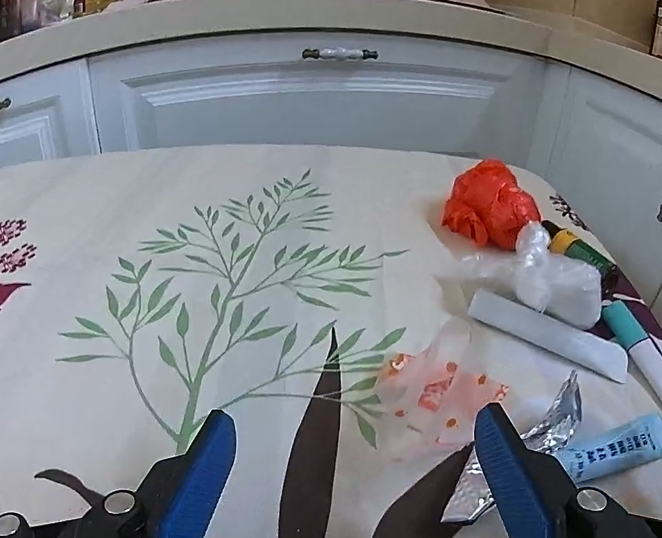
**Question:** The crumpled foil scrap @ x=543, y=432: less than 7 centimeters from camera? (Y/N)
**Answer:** N

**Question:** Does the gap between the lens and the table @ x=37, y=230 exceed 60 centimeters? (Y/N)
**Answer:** N

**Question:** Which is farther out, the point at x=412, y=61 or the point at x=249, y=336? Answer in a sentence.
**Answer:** From the camera's viewpoint, the farther of the point at x=412, y=61 and the point at x=249, y=336 is the point at x=412, y=61.

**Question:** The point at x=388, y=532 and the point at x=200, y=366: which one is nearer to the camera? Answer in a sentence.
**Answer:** In the depth comparison of the point at x=388, y=532 and the point at x=200, y=366, the closer one is the point at x=388, y=532.

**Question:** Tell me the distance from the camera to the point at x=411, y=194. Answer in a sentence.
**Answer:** The distance between the lens and the point at x=411, y=194 is 33.9 centimeters.

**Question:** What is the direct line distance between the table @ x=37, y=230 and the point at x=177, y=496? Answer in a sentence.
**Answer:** A string stretched from the table @ x=37, y=230 to the point at x=177, y=496 would measure 31.4 centimeters.

